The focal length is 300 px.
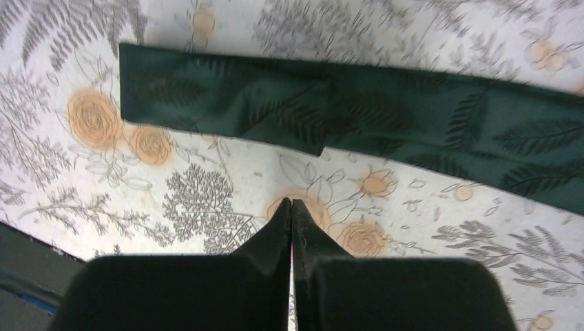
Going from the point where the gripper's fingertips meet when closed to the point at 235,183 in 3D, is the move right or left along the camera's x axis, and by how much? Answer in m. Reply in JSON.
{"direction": "left", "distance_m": 0.037}

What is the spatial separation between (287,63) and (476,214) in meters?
0.136

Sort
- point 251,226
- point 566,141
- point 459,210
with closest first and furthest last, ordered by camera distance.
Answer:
point 566,141
point 459,210
point 251,226

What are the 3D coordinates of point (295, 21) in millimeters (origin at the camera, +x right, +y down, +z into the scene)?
(1, -77, 155)

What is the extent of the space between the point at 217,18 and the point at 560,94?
178 mm

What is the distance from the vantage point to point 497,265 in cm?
17.4

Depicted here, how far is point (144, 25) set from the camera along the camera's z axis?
0.169 m

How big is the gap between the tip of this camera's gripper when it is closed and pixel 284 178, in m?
0.035

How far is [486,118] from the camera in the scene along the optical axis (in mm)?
143

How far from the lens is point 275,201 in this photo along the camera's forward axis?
0.612 ft

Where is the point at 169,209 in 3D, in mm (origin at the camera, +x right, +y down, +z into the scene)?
(-85, 27, 202)

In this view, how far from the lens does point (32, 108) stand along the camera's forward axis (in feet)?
0.648

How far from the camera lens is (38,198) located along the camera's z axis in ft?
0.718

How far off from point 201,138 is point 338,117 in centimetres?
8.5

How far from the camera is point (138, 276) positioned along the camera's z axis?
33mm

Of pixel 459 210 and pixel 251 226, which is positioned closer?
pixel 459 210

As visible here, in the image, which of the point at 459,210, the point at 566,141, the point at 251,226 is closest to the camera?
the point at 566,141

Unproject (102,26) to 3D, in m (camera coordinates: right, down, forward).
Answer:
(-0.113, -0.084, 0.173)

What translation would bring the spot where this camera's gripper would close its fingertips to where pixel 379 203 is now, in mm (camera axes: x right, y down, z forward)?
(51, 2, 27)

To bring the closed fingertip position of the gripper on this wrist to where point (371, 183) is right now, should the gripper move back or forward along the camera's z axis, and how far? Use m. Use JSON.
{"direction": "forward", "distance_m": 0.024}

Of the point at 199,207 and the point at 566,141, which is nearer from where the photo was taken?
the point at 566,141

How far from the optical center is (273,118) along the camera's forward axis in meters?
0.144

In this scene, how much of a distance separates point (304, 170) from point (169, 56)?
0.093 m

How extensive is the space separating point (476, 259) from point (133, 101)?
0.695ft

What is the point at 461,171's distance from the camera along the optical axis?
0.502ft

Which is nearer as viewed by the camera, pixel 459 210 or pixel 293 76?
pixel 293 76

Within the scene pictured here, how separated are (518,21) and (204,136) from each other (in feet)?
0.570
